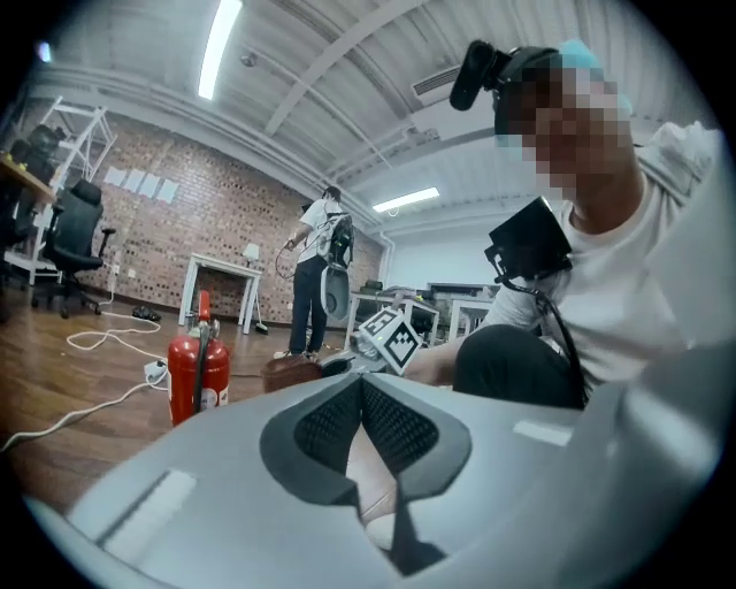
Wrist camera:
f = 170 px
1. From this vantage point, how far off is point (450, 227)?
10.4 ft.
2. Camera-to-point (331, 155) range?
That's 7.1 ft.
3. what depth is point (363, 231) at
Roughly 11.7 ft from the viewpoint.
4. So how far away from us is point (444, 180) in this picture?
The depth is 7.5 ft.
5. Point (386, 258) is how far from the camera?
About 12.5 ft.
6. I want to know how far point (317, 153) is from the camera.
6.9 ft, roughly.
